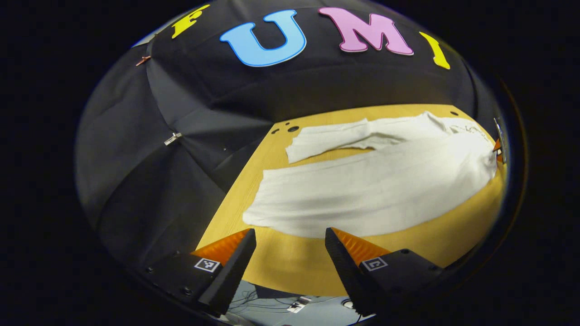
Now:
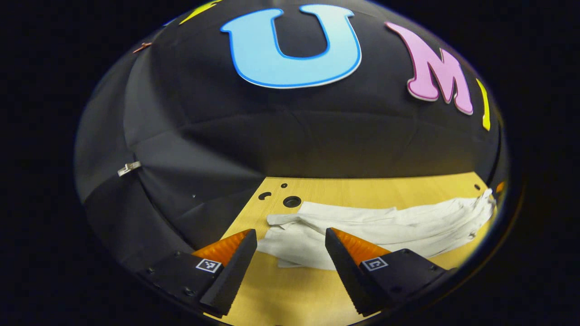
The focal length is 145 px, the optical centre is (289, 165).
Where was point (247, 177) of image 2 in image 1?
[261, 126]
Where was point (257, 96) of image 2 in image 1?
[256, 71]
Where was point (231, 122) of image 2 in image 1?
[244, 90]
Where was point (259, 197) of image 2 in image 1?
[271, 133]
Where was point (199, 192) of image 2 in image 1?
[228, 145]
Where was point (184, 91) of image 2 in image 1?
[205, 79]
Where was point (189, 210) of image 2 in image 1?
[222, 161]
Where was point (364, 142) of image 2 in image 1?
[329, 83]
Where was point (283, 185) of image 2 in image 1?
[287, 124]
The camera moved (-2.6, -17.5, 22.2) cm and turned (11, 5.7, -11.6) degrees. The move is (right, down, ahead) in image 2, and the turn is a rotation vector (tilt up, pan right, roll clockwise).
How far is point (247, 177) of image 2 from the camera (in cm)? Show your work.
Same point in image 1: (261, 126)
Lens distortion: too large to triangulate
Depth ≈ 53.3 cm
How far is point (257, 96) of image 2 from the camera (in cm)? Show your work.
Same point in image 1: (256, 71)
Lens distortion: too large to triangulate
Depth ≈ 30.4 cm
